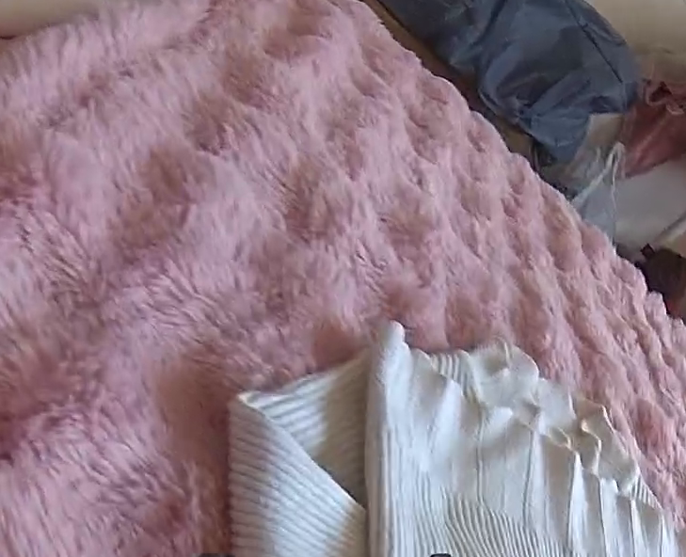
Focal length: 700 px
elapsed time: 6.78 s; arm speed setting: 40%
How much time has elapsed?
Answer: The elapsed time is 6.78 s.
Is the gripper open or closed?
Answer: It can't be told for sure, because too little of the gripper is visible at the bottom edge.
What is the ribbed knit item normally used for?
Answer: Wearing to keep warm.
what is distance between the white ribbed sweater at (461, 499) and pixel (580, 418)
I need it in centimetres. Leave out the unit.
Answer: 17.1
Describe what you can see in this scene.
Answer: A white ribbed knit garment lies partly folded on a fluffy pink surface that has a bumpy texture. Beyond the edge of the pink fabric, at the upper right, there is a dark blue-grey bundle of material and some other clutter.
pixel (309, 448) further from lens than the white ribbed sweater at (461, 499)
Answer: No
